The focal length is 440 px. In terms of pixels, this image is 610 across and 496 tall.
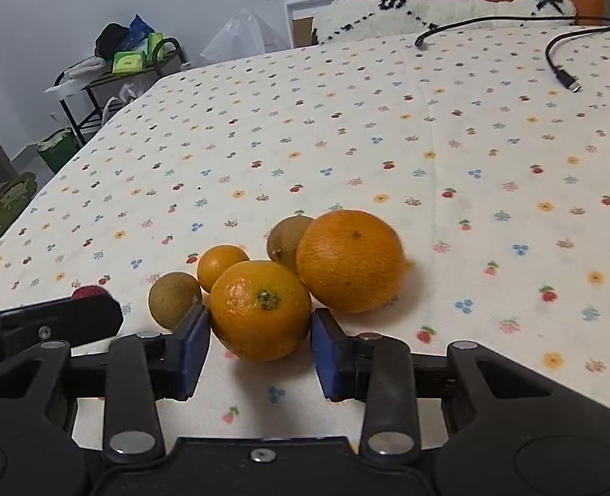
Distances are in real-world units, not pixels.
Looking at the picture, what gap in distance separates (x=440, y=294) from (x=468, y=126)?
136 mm

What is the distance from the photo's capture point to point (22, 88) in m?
1.999

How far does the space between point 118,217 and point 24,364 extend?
22.0 cm

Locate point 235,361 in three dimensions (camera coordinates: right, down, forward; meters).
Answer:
(-0.028, 0.048, 0.178)

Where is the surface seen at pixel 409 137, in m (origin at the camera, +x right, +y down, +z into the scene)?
(0.067, -0.068, 0.268)

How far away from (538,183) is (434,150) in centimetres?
6.8

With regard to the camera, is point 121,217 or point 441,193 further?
point 121,217

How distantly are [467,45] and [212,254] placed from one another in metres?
0.314

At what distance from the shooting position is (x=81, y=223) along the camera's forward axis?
28.6 cm

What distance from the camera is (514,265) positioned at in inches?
7.03

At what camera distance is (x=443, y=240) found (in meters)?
0.199

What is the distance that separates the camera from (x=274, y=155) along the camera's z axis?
0.288m

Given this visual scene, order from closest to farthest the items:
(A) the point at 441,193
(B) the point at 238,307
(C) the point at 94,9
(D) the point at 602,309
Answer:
(B) the point at 238,307 → (D) the point at 602,309 → (A) the point at 441,193 → (C) the point at 94,9

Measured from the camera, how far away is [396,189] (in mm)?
233

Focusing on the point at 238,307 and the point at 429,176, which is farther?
the point at 429,176

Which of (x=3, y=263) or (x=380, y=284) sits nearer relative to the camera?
(x=380, y=284)

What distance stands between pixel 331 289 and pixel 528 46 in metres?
0.320

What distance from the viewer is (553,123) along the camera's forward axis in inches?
9.53

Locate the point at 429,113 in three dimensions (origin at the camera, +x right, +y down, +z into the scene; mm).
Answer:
(87, -91, 284)

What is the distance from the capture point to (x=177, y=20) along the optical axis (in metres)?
1.613

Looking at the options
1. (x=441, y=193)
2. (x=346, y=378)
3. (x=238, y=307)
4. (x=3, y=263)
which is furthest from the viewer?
(x=3, y=263)

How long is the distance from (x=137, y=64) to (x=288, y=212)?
1.625 metres

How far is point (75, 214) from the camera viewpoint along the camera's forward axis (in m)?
0.298
